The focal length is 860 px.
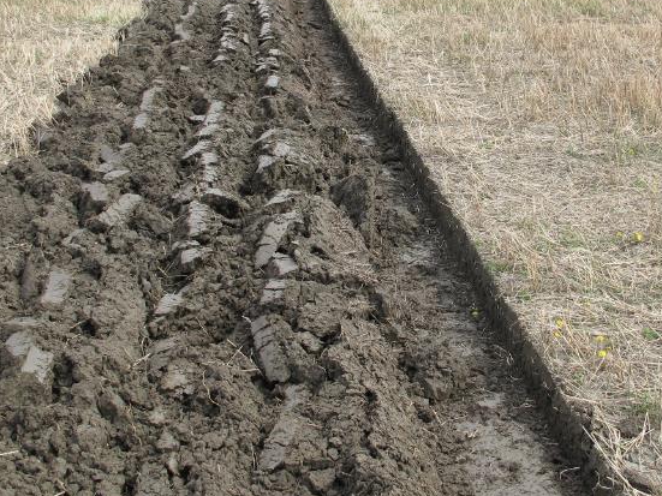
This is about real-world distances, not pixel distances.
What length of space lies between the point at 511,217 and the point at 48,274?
7.23 feet

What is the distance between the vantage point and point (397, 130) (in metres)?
6.00

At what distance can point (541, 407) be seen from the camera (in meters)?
3.11

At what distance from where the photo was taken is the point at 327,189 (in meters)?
4.98

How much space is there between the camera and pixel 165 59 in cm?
771

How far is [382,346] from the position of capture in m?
3.46

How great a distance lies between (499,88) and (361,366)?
404 centimetres

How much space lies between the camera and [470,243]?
4156mm

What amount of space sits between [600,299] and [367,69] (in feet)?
14.2

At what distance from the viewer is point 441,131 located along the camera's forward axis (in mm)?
5688

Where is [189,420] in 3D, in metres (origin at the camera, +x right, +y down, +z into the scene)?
(-0.47, 0.58, 3.02)

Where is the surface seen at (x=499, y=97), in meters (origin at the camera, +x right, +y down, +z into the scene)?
(1.28, -1.14, 6.43)

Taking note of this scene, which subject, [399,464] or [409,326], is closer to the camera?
[399,464]

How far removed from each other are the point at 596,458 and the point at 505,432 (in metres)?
0.43

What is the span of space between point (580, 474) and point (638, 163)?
2.76m

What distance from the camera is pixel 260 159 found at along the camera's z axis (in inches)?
202

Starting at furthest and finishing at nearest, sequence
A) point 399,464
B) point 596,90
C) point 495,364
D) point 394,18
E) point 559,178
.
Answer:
point 394,18 → point 596,90 → point 559,178 → point 495,364 → point 399,464

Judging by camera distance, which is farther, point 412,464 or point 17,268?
point 17,268

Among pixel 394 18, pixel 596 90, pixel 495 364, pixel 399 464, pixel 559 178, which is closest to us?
pixel 399 464

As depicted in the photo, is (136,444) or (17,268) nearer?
(136,444)

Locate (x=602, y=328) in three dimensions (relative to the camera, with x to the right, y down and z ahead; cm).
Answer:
(106, 32, 332)

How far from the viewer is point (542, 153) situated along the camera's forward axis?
5279mm

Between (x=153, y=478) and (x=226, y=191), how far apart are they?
2.24m
